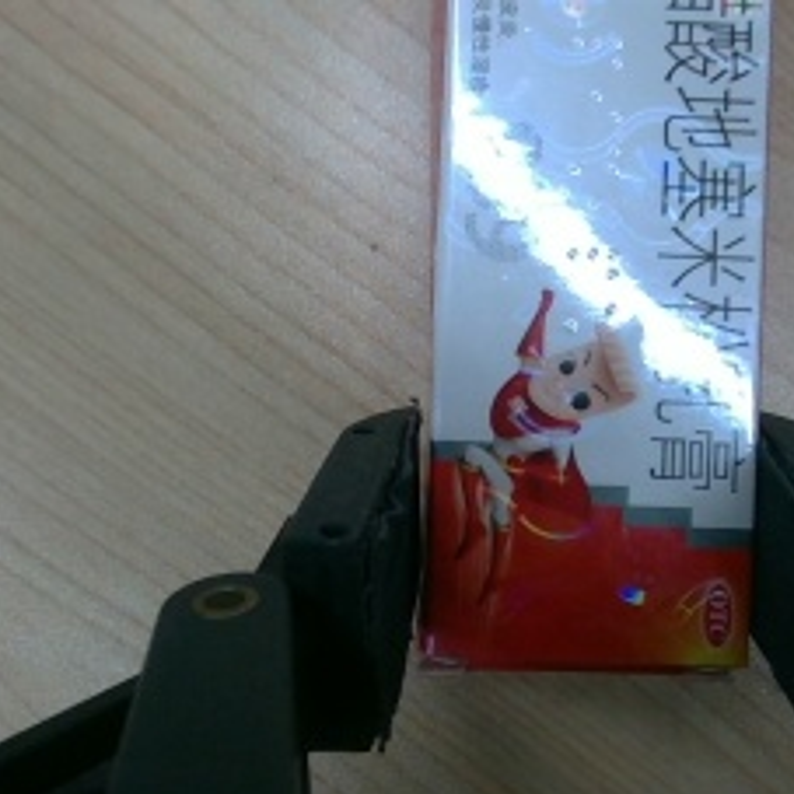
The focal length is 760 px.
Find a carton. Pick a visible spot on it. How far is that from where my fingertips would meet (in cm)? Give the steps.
Where the fingertips would meet: at (569, 463), depth ≈ 11.2 cm
Carton: at (592, 299), depth ≈ 8.7 cm
Ahead = object depth − fingertip depth = 8.7 − 11.2 = -2.5 cm
Right of the fingertips ≈ 0.1 cm
Down from the fingertips ≈ -2.0 cm
Straight-line distance = √(ahead² + right² + down²) = √((-2.5)² + 0.1² + (-2.0)²) = 3.2 cm
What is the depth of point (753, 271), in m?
0.086
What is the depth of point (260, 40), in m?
0.116
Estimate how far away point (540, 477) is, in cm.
8.8
